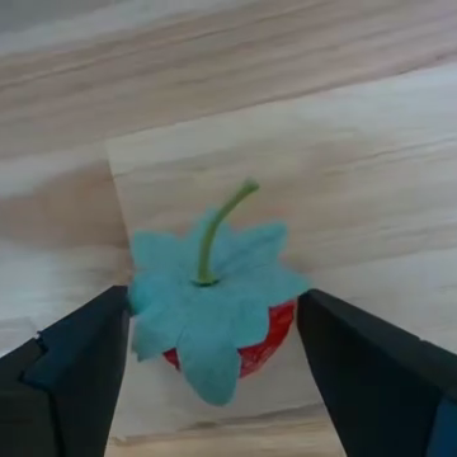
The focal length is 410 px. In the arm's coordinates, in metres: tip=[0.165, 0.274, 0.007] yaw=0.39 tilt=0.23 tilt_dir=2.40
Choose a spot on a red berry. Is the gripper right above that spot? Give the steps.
Red berry: at (267, 345)
Where the gripper would land: (216, 303)
Error right in the picture ≈ 0.013 m
Error up in the picture ≈ -0.010 m
Picture right, in the arm's axes = (cos(yaw), sin(yaw)) = (cos(0.39), sin(0.39)) = (0.925, 0.380)
Picture up, in the arm's axes = (-sin(yaw), cos(yaw)) = (-0.380, 0.925)
Move = error right · picture right + error up · picture up = 0.013 · (0.925, 0.380) + (-0.010) · (-0.380, 0.925) = (0.016, -0.004) m
Goal = tip + move = (0.165, 0.274) + (0.016, -0.004) = (0.181, 0.270) m
Length of the move = √(0.016² + (-0.004)²) = 0.016 m
Lined up (within 0.02 m)? 0.016 < 0.02, so yes
